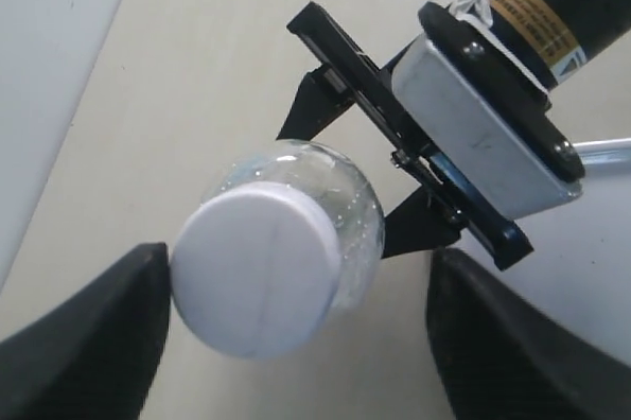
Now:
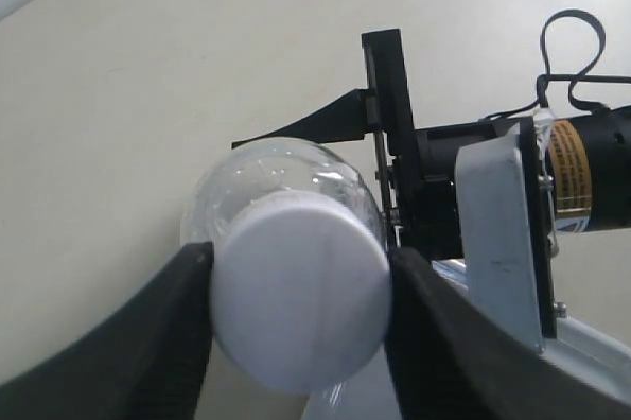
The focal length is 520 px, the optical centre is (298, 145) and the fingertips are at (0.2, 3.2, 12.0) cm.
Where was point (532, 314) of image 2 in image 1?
[536, 169]
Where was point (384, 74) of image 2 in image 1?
[326, 46]
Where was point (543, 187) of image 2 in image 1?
[473, 56]
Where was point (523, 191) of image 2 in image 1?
[453, 71]
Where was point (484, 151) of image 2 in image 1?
[406, 59]
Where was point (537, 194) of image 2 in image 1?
[470, 66]
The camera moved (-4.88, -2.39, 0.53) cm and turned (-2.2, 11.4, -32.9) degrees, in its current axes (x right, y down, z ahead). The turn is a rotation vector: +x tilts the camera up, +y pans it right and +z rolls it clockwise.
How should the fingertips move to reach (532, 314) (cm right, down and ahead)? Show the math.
In image 1: (536, 169)
Lens distortion: small
Corrected for the turn = (536, 169) rotated by (2.2, -11.4, 32.9) degrees = (383, 239)
Parallax in x = 383 − 532 = -149 px
Pixels from centre = 383 − 298 = 85 px
Depth = (focal length × move right − pixels from centre × move ahead) ÷ parallax = (520 × (-4.88) − 85 × 0.53) ÷ (-149) = (-2537.6 − 45.05) ÷ (-149) = -2582.65 ÷ (-149) = 17.3 cm
Right of the camera = (x − centre x) × depth ÷ focal length = (532 − 298) × 17.3 ÷ 520 = 7.8 cm
Down from the camera = (y − centre y) × depth ÷ focal length = (314 − 145) × 17.3 ÷ 520 = 5.6 cm
Offset = (right, down, depth) − fingertips = (7.8, 5.6, 17.3) − (0.2, 3.2, 12.0) = (7.6, 2.4, 5.3) cm
Between the fingers? no
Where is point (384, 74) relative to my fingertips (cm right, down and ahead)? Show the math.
In image 1: (326, 46)
Lens distortion: small
Corrected for the turn = (326, 46) rotated by (2.2, -11.4, 32.9) degrees = (283, 29)
Parallax in x = 283 − 384 = -101 px
Pixels from centre = 283 − 298 = -15 px
Depth = (focal length × move right − pixels from centre × move ahead) ÷ parallax = (520 × (-4.88) − (-15) × 0.53) ÷ (-101) = (-2537.6 − (-7.95)) ÷ (-101) = -2529.65 ÷ (-101) = 25.0 cm
Right of the camera = (x − centre x) × depth ÷ focal length = (384 − 298) × 25.0 ÷ 520 = 4.1 cm
Down from the camera = (y − centre y) × depth ÷ focal length = (74 − 145) × 25.0 ÷ 520 = -3.4 cm
Offset = (right, down, depth) − fingertips = (4.1, -3.4, 25.0) − (0.2, 3.2, 12.0) = (3.9, -6.6, 13.0) cm
Between the fingers? no
